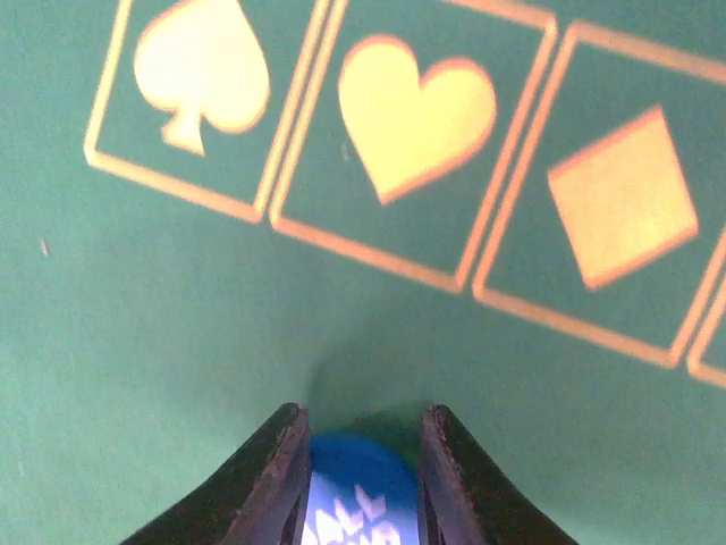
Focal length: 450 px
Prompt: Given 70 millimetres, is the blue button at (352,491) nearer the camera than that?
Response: no

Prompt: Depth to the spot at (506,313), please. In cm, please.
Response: 9.2 centimetres or so.

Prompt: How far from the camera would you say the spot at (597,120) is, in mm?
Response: That's 85 millimetres.

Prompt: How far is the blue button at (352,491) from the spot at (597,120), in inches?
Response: About 3.6 inches, straight-line.

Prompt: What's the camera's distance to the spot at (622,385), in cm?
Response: The spot at (622,385) sits about 9.1 centimetres away.

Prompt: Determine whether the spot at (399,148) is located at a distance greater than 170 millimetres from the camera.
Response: no

